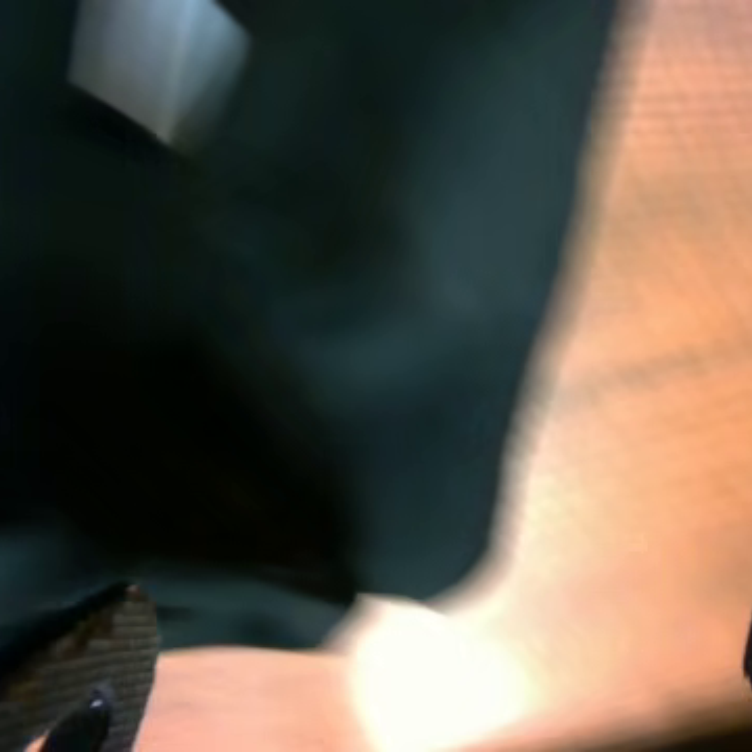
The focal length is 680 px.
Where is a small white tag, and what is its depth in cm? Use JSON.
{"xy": [155, 63], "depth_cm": 13.8}
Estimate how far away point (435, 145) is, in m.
0.153
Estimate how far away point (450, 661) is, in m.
0.251
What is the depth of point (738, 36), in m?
0.161
